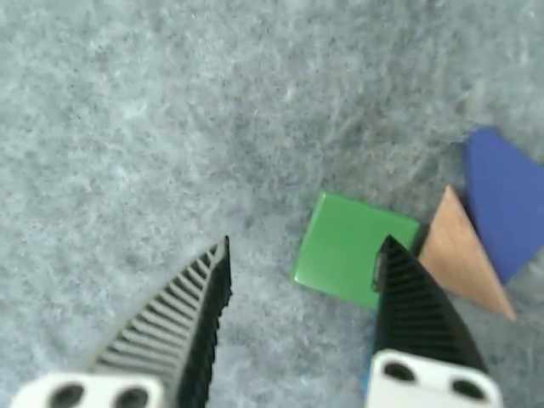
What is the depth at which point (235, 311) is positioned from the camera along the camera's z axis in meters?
0.137

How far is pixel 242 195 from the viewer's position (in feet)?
0.424

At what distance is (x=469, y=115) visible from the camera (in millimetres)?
122

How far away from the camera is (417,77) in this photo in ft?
0.396

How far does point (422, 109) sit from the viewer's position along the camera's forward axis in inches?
4.82

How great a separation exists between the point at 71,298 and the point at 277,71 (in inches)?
4.19

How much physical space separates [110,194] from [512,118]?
133 millimetres

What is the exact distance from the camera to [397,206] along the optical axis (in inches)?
5.08

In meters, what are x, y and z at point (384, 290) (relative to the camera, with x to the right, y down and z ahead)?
(0.031, 0.023, 0.098)

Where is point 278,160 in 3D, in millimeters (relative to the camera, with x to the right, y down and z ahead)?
(5, -13, 127)

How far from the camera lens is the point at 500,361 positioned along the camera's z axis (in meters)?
0.139

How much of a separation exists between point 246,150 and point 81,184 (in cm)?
5.7

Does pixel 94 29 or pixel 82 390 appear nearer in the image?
pixel 82 390

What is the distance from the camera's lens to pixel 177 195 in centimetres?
13.0

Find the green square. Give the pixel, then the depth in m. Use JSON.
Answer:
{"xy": [340, 246], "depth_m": 0.122}

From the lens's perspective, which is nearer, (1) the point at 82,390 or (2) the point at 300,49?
(1) the point at 82,390

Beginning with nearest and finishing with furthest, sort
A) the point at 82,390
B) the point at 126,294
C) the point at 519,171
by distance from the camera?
the point at 82,390 → the point at 519,171 → the point at 126,294

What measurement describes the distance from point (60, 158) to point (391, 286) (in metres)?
0.110
